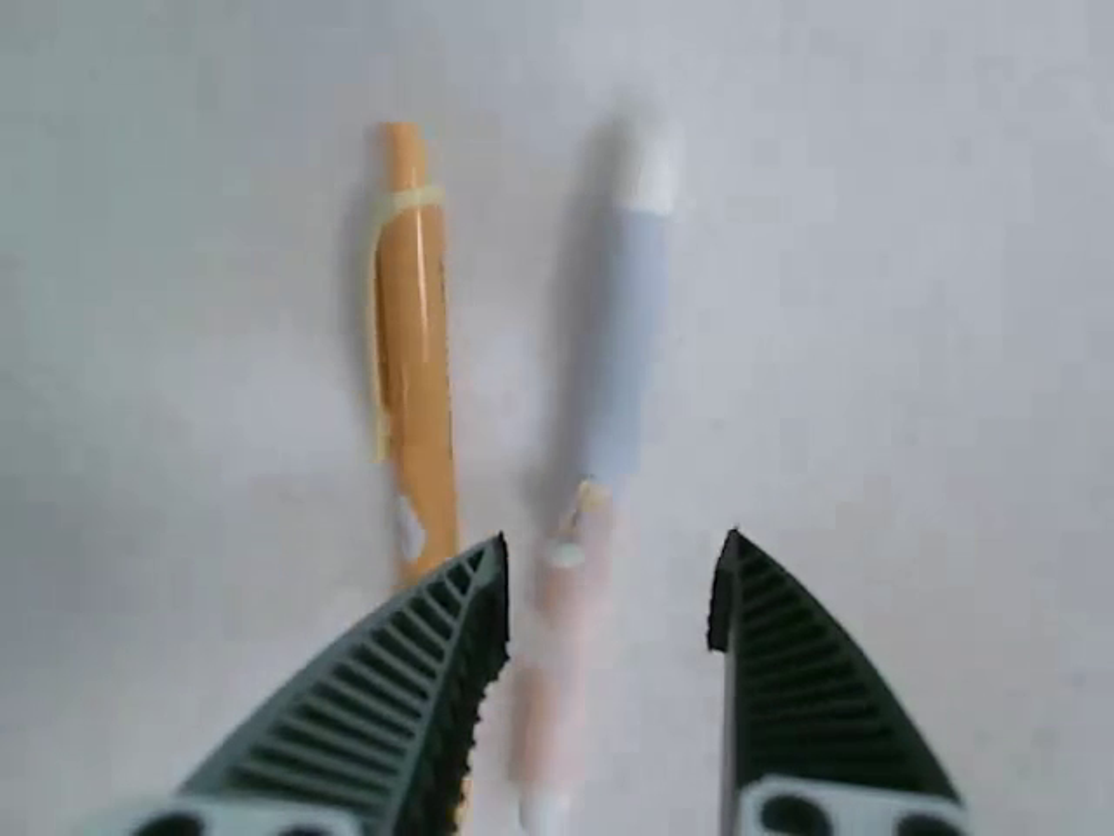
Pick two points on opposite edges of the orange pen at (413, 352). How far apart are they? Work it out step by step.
Actual span: about 1.6 cm
Edges: (368, 355), (448, 351)
Apparent span = sqrt((448 - 368)^2 + (355 - 351)^2) = 80 px
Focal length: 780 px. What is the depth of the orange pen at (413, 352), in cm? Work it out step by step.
Distance = focal length * actual span / apparent span = 780 * 1.6 / 80 = 15.6 cm
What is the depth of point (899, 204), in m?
0.152
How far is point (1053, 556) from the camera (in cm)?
17.2
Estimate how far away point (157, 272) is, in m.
0.146
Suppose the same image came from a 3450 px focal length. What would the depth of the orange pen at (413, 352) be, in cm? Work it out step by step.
Distance = focal length * actual span / apparent span = 3450 * 1.6 / 80 = 69.0 cm
